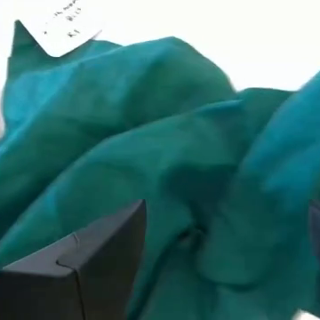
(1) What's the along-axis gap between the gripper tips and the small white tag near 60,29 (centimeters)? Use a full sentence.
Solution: The forward distance from the fingertips along the gripper's axis to the small white tag near 60,29 is 13.4 centimeters.
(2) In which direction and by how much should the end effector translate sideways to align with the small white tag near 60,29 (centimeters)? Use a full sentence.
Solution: The sideways correction needed to align the end effector with the small white tag near 60,29 is 11.7 centimeters left.
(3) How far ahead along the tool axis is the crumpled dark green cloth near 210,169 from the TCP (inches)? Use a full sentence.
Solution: Measured along the approach axis, the fingertips are short of the crumpled dark green cloth near 210,169 by 1.3 inches.
